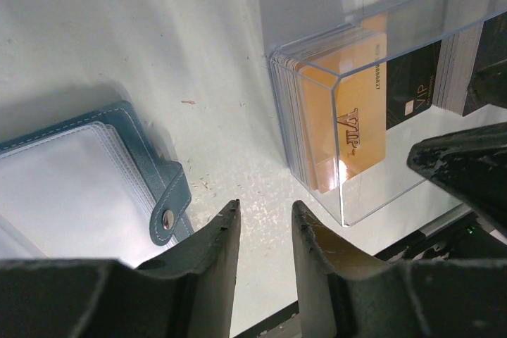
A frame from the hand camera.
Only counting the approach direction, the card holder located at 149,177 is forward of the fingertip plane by 1.9 cm.
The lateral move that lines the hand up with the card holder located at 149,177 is 6.2 cm to the left.
